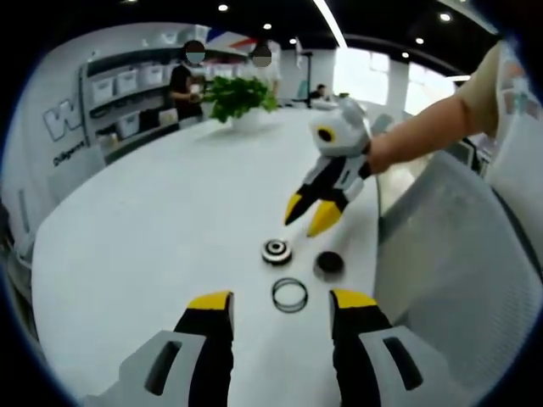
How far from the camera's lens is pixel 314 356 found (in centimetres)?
14.5

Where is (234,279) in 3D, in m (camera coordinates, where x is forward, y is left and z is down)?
(0.226, 0.059, 0.095)

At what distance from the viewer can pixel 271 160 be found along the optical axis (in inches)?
20.93

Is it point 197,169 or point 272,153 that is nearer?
point 197,169

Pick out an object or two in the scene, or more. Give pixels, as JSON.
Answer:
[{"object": "rings", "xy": [288, 293]}]

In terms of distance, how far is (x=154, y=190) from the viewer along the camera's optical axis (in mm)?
409

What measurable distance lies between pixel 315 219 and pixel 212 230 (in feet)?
0.592

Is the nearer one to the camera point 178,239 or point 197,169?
point 178,239

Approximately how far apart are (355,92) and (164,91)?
163.72 inches

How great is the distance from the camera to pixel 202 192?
0.394 metres

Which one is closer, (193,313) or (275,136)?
(193,313)

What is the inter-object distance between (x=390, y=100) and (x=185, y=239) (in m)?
5.097

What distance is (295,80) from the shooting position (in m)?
3.665

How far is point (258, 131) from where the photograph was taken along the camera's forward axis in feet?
2.702

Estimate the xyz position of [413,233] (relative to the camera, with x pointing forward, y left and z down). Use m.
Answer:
(0.237, -0.224, 0.041)

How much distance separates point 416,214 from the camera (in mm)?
245

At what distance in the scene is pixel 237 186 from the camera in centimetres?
41.5

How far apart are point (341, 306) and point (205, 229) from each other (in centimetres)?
27.2
